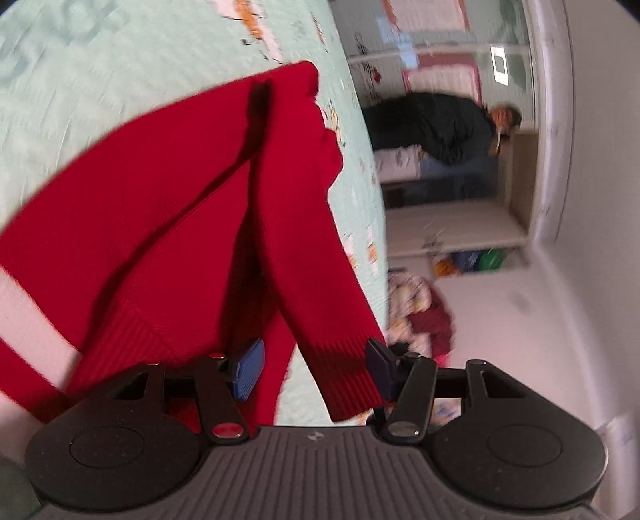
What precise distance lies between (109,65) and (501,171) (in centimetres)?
362.8

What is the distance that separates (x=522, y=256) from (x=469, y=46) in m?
2.122

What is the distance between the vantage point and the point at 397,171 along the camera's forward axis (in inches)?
95.64

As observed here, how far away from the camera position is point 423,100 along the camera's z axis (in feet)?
4.995

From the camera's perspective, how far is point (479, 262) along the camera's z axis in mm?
2670

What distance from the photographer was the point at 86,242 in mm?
99

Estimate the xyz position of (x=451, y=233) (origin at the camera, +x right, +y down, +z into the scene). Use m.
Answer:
(1.415, -0.395, 2.841)

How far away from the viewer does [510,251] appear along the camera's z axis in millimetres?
2686

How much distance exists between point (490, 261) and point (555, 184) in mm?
1086

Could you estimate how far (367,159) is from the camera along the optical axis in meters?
1.258

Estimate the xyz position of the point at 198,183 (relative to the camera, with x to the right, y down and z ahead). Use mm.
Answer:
(-72, -54, 168)

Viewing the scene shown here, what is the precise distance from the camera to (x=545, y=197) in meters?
2.226

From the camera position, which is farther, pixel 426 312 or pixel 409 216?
pixel 409 216

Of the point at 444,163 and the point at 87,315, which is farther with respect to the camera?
the point at 444,163

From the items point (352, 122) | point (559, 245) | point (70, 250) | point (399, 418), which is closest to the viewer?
point (399, 418)

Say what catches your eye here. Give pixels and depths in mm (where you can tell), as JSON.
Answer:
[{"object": "red knit sweater", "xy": [168, 192]}, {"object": "mint-green bedspread", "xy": [120, 60], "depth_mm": 108}, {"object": "dark jacket", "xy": [440, 124], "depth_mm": 1510}]

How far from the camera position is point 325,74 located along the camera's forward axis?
0.641 m

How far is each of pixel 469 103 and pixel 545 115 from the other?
3.392 feet
